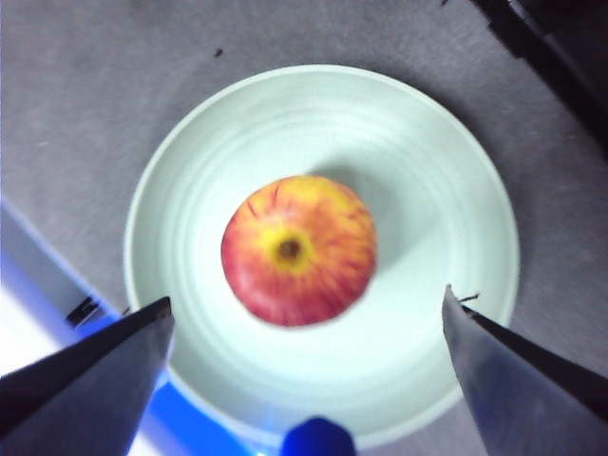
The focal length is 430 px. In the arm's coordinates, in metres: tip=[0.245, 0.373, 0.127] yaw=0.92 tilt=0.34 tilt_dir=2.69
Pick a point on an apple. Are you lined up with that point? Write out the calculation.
Apple: pixel (299, 249)
Spot straight below the gripper: (317, 285)
Error right in the picture ≈ -0.007 m
Error up in the picture ≈ 0.015 m
Picture right, in the arm's axes = (cos(yaw), sin(yaw)) = (cos(0.92), sin(0.92)) = (0.606, 0.796)
Picture up, in the arm's axes = (-sin(yaw), cos(yaw)) = (-0.796, 0.606)
Move = error right * picture right + error up * picture up = -0.007 * (0.606, 0.796) + 0.015 * (-0.796, 0.606) = (-0.016, 0.004) m
New position = tip + move = (0.245, 0.373) + (-0.016, 0.004) = (0.229, 0.377) m
Length of the move = sqrt((-0.016)^2 + 0.004^2) = 0.016 m
Lined up (within 0.02 m)? 0.016 < 0.02, so yes
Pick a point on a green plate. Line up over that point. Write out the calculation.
Green plate: pixel (190, 218)
Spot straight below the gripper: (317, 285)
Error right in the picture ≈ -0.074 m
Error up in the picture ≈ 0.024 m
Picture right, in the arm's axes = (cos(yaw), sin(yaw)) = (cos(0.92), sin(0.92)) = (0.606, 0.796)
Picture up, in the arm's axes = (-sin(yaw), cos(yaw)) = (-0.796, 0.606)
Move = error right * picture right + error up * picture up = -0.074 * (0.606, 0.796) + 0.024 * (-0.796, 0.606) = (-0.064, -0.044) m
New position = tip + move = (0.245, 0.373) + (-0.064, -0.044) = (0.181, 0.329) m
Length of the move = sqrt((-0.064)^2 + (-0.044)^2) = 0.078 m
Already lined up (within 0.02 m)? 0.078 >= 0.02, so no
